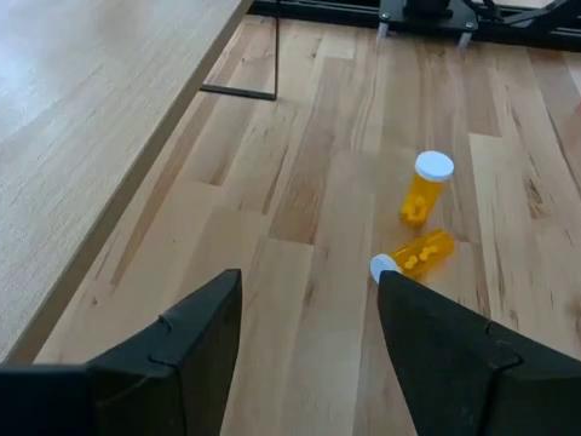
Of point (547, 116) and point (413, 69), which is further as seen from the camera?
point (413, 69)

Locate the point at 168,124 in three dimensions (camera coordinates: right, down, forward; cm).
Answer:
(-5.7, -4.4, 18.3)

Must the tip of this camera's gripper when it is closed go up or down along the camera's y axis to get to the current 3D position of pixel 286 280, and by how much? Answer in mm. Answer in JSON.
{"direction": "down", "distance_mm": 27}

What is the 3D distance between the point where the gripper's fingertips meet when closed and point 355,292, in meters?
0.189

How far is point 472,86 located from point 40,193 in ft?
1.546

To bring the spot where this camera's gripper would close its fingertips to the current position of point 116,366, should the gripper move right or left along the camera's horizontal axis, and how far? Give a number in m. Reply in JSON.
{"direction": "left", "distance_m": 0.033}

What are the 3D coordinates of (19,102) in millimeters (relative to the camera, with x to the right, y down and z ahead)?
(-129, -55, 183)

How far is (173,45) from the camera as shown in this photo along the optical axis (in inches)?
8.66

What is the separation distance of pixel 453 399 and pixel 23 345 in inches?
4.59

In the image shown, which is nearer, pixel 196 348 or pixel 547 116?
pixel 196 348

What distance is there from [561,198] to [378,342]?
0.230m

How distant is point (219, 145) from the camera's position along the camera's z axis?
1.277ft

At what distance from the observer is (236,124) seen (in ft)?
1.349

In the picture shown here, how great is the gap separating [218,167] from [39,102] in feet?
0.633

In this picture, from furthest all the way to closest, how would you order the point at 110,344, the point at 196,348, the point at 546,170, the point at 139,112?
1. the point at 546,170
2. the point at 110,344
3. the point at 139,112
4. the point at 196,348

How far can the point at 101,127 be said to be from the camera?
17.2 cm

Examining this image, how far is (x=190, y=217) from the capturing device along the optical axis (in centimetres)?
33.0

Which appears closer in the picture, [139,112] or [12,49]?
[139,112]

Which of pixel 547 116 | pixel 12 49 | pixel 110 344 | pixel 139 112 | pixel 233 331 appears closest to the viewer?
pixel 233 331

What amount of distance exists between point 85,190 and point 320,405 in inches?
7.22

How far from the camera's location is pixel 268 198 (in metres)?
0.347

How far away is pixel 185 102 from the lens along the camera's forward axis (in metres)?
0.197

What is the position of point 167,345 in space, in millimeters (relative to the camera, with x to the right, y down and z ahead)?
(-20, 21, 63)

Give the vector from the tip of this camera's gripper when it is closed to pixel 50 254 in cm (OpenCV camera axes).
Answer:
(-8.9, -0.8, 2.0)

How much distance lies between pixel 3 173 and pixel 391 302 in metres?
0.156

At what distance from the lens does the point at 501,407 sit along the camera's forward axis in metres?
0.059

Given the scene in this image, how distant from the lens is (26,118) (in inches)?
6.89
